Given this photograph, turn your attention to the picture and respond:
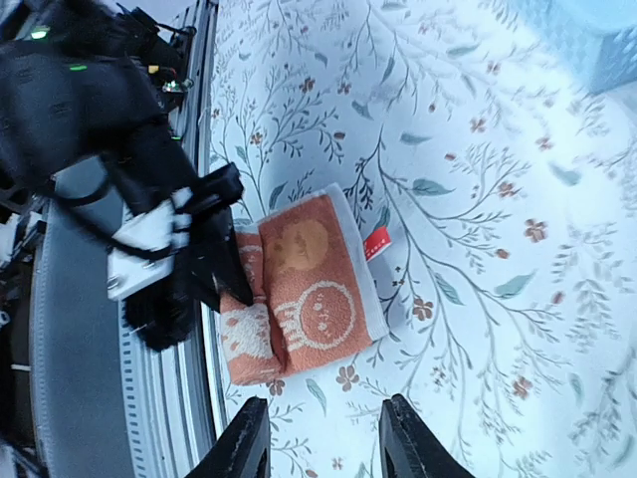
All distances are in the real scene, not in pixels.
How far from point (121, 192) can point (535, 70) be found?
0.329 m

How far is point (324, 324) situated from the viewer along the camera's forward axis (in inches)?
9.26

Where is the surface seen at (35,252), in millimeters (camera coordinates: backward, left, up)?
(-623, 692, -39)

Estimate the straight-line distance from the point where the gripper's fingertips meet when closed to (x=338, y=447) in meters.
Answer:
0.164

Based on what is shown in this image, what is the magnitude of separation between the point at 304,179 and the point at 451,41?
0.192 meters

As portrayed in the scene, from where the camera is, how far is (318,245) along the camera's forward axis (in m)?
0.257

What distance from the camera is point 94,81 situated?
0.119m

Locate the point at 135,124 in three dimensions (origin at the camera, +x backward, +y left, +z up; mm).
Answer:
(-178, 112, 68)

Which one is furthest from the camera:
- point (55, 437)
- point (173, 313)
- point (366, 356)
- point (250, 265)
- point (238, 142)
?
point (55, 437)

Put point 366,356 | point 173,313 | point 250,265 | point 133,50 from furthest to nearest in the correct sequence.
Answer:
point 133,50
point 250,265
point 366,356
point 173,313

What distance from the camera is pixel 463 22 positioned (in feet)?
0.864

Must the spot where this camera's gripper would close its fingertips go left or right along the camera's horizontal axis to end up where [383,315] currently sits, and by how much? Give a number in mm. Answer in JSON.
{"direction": "right", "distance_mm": 43}

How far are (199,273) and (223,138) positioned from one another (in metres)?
0.195

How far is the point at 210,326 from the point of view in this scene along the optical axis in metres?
0.326

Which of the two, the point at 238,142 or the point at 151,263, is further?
the point at 238,142

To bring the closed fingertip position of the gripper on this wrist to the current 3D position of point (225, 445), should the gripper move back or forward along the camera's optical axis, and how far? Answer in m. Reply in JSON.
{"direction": "back", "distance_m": 0.027}

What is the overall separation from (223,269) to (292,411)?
0.409 feet

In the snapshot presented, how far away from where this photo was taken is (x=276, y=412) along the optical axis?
24.8cm

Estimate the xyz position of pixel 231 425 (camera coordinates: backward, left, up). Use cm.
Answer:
(-7.5, 2.2, -4.8)

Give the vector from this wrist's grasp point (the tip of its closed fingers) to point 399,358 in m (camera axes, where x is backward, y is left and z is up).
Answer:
(-0.126, -0.053, -0.031)

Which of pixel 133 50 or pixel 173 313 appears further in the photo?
pixel 133 50

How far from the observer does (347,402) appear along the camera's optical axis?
22.6 cm

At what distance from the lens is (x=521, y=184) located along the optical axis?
0.689 feet

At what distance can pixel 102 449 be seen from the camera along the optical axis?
0.339 metres

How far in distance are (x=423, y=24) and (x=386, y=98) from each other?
100 mm

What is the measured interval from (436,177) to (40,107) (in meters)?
0.248

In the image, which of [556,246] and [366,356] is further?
[366,356]
